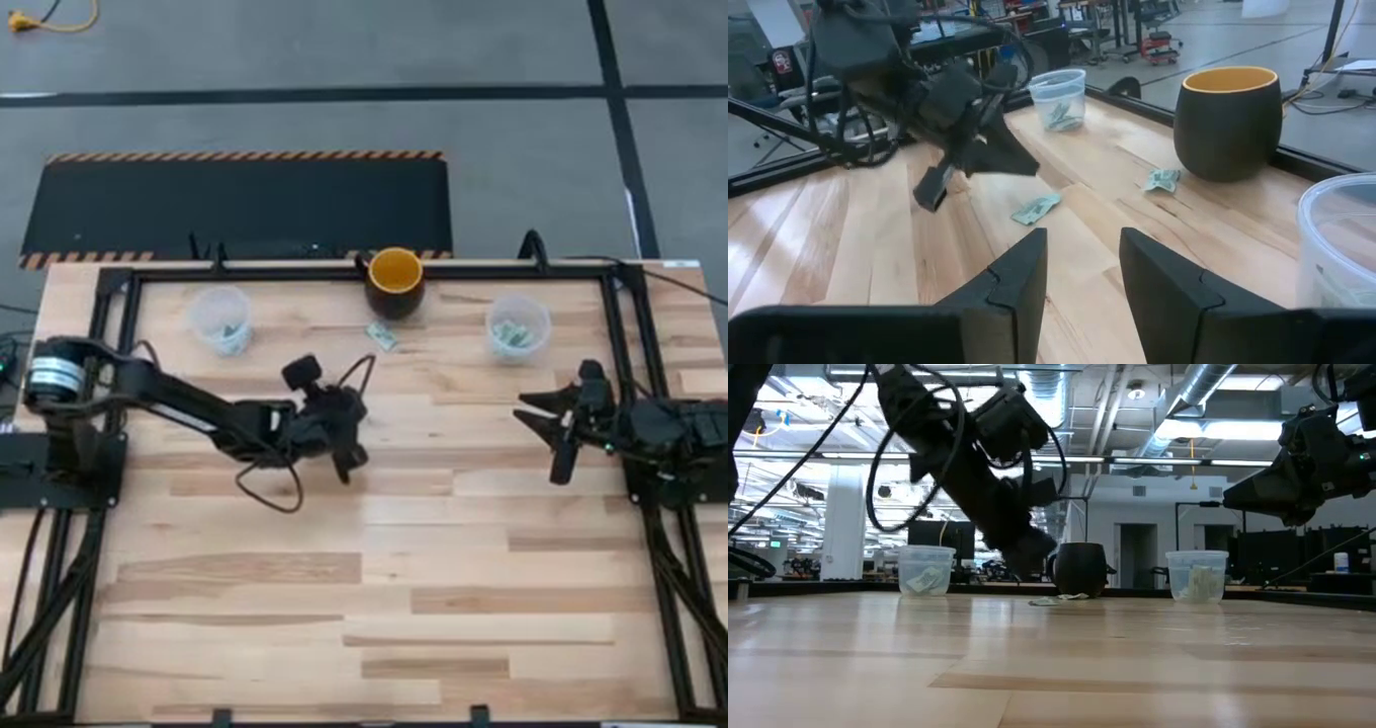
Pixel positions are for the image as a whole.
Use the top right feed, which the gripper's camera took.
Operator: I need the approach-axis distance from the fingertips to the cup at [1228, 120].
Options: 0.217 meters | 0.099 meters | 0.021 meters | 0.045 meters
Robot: 0.217 meters
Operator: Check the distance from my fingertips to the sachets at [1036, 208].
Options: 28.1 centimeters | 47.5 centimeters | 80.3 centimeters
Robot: 28.1 centimeters
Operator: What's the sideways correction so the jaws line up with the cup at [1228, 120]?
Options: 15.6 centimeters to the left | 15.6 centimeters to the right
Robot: 15.6 centimeters to the right
